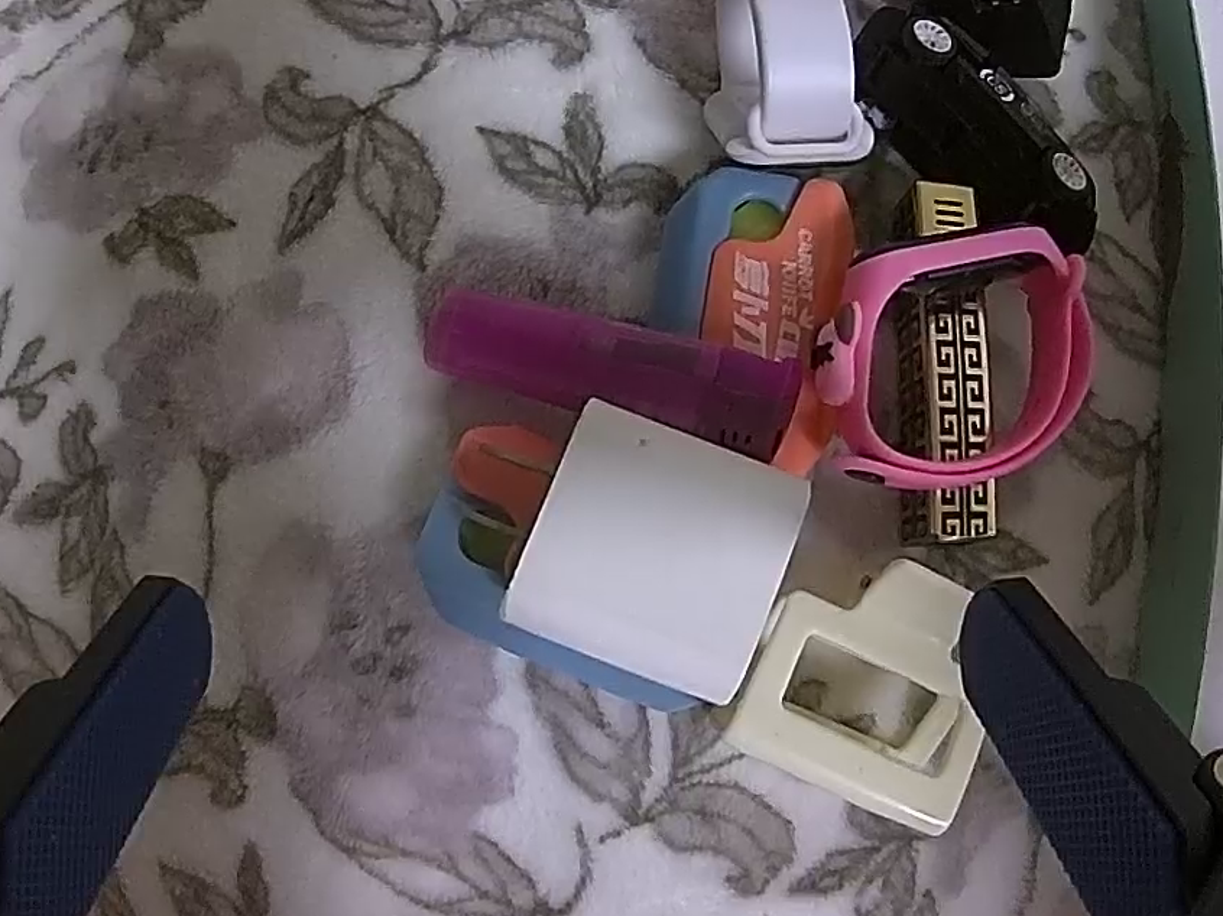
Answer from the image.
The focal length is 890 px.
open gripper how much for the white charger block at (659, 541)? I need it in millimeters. ~41 millimeters
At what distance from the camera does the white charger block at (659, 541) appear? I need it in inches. ~5.6 inches
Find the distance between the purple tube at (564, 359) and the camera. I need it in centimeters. ~17.8 centimeters
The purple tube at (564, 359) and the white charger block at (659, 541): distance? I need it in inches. ~1.9 inches
